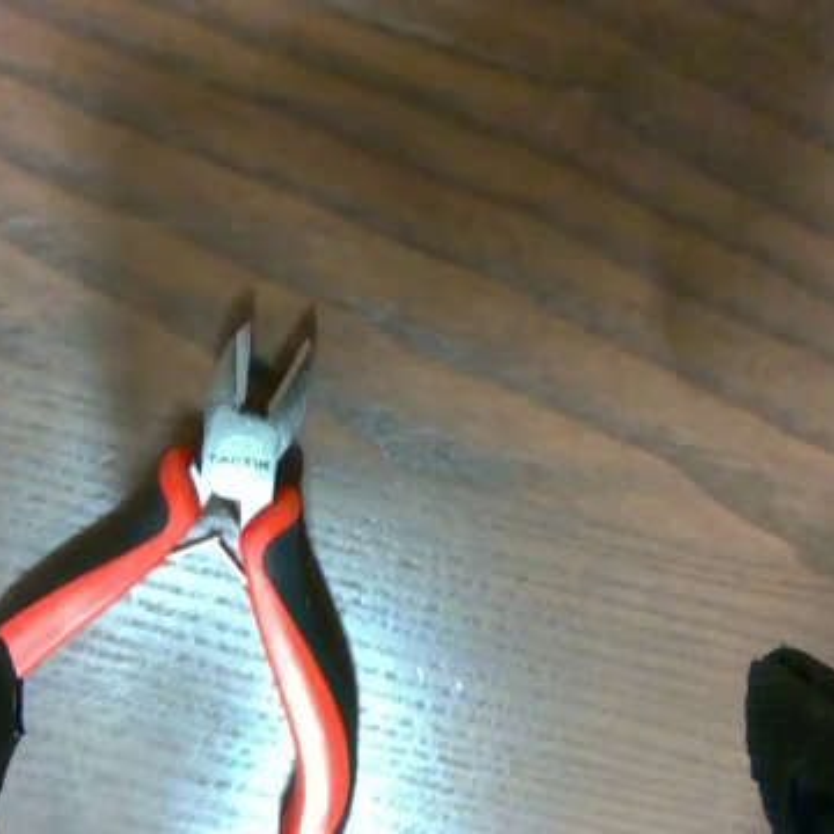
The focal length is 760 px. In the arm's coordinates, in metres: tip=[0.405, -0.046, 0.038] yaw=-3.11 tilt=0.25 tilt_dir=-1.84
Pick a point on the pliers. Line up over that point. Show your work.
Pliers: pixel (223, 508)
Spot straight below the gripper: (359, 542)
Gap right in the picture: about -0.025 m
Gap up in the picture: about 0.008 m
Picture right, in the arm's axes = (cos(yaw), sin(yaw)) = (cos(-3.11), sin(-3.11)) = (-1.000, -0.032)
Picture up, in the arm's axes = (-sin(yaw), cos(yaw)) = (0.032, -1.000)
Move = gap right * picture right + gap up * picture up = -0.025 * (-1.000, -0.032) + 0.008 * (0.032, -1.000) = (0.025, -0.007) m
Target = tip + move = (0.405, -0.046) + (0.025, -0.007) = (0.430, -0.053) m
Distance to move = sqrt(0.025^2 + (-0.007)^2) = 0.026 m
Lined up before the move (within 0.02 m)? 0.026 >= 0.02, so no
